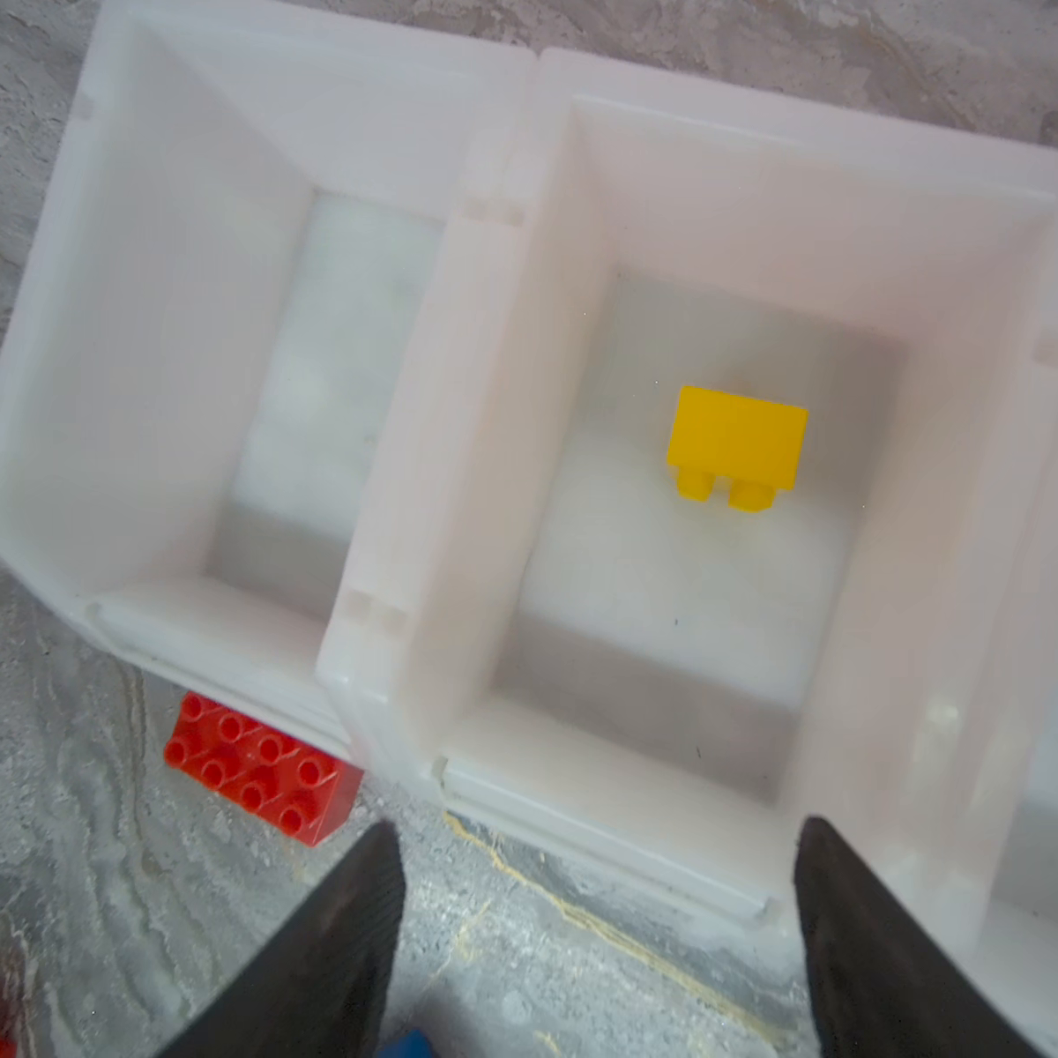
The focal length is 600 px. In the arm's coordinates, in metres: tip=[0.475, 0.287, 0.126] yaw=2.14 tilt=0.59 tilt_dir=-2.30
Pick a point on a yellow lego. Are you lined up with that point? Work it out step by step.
Yellow lego: at (733, 435)
Going straight down, the gripper lands at: (643, 713)
Gap right in the picture ≈ 0.028 m
Gap up in the picture ≈ 0.075 m
Picture right, in the arm's axes = (cos(yaw), sin(yaw)) = (cos(2.14), sin(2.14)) = (-0.539, 0.842)
Picture up, in the arm's axes = (-sin(yaw), cos(yaw)) = (-0.842, -0.539)
Move = gap right × picture right + gap up × picture up = 0.028 × (-0.539, 0.842) + 0.075 × (-0.842, -0.539) = (-0.078, -0.017) m
Target = tip + move = (0.475, 0.287) + (-0.078, -0.017) = (0.397, 0.270) m
Distance to move = √((-0.078)² + (-0.017)²) = 0.080 m
Lined up (within 0.02 m)? 0.080 ≥ 0.02, so no
